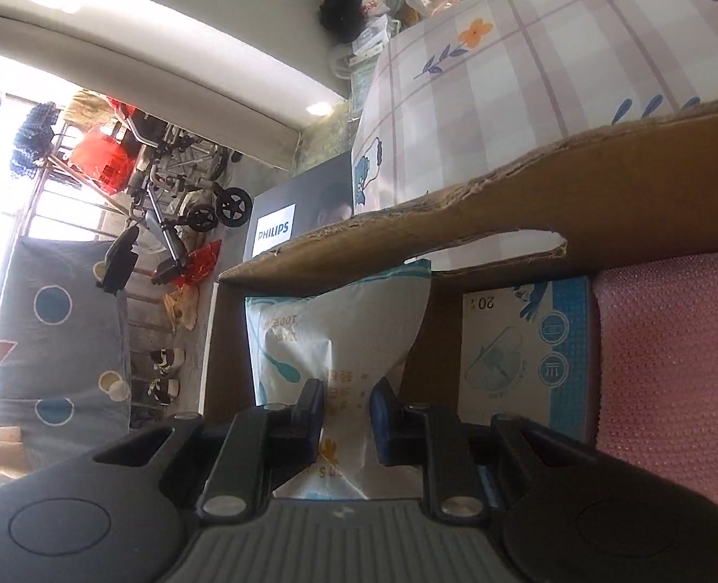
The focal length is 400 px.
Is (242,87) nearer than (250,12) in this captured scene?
No

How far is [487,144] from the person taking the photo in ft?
0.88

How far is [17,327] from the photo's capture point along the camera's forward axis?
1546mm

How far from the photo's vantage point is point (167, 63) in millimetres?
1123

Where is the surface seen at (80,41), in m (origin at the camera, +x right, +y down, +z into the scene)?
(-0.925, -0.848, 0.918)

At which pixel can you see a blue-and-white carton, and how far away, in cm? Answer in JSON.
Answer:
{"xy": [527, 353], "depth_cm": 18.3}

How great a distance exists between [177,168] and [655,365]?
5.859 ft

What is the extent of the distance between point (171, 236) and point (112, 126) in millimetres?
854

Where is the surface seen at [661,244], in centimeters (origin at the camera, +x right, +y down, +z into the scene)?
(11.8, -1.8, 12.5)

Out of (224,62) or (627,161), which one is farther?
(224,62)

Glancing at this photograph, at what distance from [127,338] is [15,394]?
74.9 cm

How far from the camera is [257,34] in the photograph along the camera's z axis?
1107 millimetres

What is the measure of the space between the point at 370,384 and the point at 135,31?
4.601 ft

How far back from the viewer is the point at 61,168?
1761mm

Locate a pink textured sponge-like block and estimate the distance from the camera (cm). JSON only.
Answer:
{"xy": [684, 375], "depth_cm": 12.1}

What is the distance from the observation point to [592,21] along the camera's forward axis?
0.676 feet

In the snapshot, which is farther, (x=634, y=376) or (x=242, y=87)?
(x=242, y=87)

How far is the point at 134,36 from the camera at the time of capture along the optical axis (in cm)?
97.6

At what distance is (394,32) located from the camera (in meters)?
1.19
